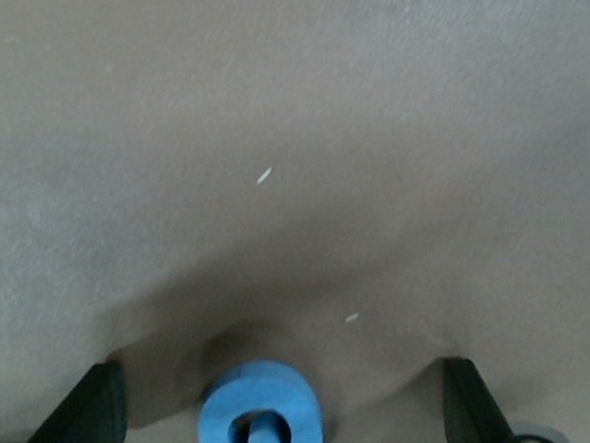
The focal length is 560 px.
<question>At what distance from the camera does the blue letter appear?</question>
<answer>14 cm</answer>
